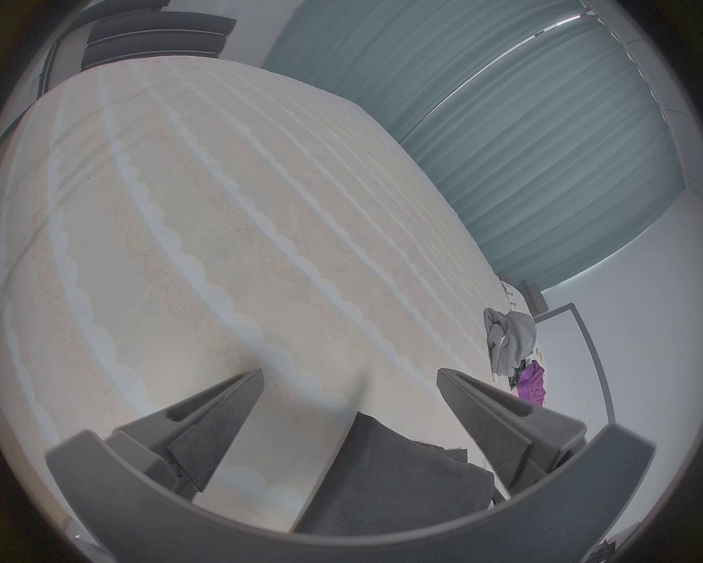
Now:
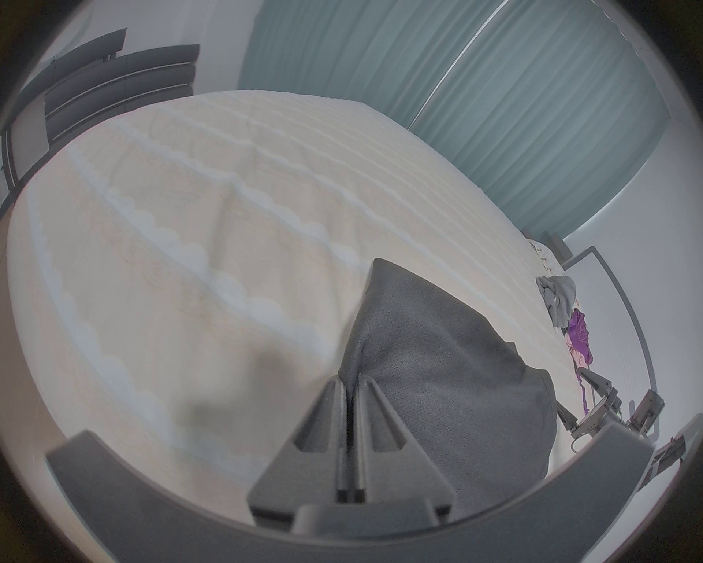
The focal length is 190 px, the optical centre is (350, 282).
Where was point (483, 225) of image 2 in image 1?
[415, 218]
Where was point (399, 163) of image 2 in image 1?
[312, 124]
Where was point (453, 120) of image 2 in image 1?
[450, 142]
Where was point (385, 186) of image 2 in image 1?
[241, 120]
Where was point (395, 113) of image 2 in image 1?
[394, 124]
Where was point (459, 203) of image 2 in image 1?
[384, 183]
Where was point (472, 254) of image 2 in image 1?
[328, 208]
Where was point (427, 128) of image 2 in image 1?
[422, 144]
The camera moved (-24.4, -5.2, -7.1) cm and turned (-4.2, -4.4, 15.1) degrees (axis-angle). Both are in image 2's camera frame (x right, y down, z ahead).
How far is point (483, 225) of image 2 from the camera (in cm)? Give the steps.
Match in image 1: (415, 218)
Lens distortion: too large to triangulate
Depth by eye ≈ 45.5 cm
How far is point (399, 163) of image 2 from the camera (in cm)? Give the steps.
Match in image 1: (312, 124)
Lens distortion: too large to triangulate
Depth by eye ≈ 36.8 cm
